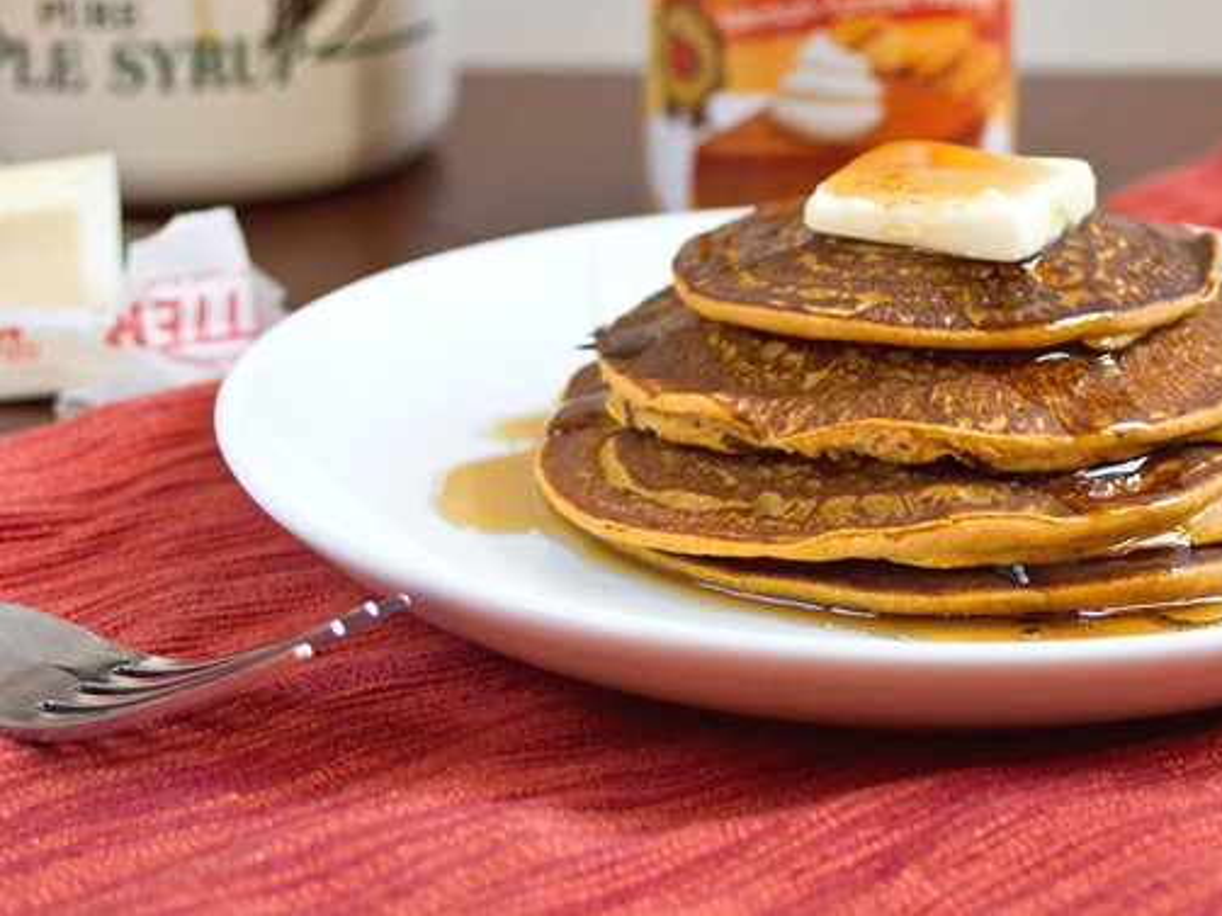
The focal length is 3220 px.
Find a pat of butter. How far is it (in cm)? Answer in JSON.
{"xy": [953, 200], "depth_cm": 43.3}
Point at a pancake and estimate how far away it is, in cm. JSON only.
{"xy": [1084, 584], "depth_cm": 40.4}
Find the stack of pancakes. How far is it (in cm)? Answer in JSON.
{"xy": [953, 421], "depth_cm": 41.0}
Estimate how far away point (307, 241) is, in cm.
61.8
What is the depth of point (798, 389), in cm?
42.1
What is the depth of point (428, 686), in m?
0.408
